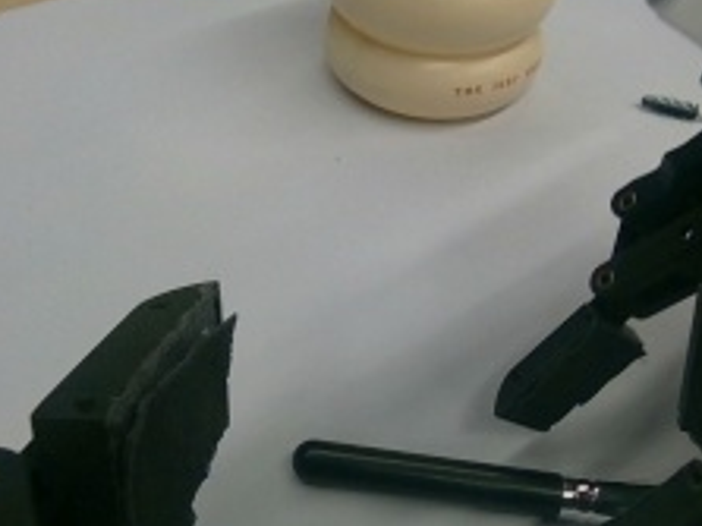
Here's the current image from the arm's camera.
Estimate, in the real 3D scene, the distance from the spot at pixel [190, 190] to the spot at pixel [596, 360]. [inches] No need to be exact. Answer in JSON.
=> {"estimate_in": 7}
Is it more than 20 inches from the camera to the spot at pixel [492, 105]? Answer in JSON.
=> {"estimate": false}
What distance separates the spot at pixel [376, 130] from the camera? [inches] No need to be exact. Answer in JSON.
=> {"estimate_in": 12}
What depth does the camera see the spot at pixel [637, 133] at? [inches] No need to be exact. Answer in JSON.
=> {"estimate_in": 12}
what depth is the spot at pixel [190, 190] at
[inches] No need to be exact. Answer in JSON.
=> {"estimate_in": 11}
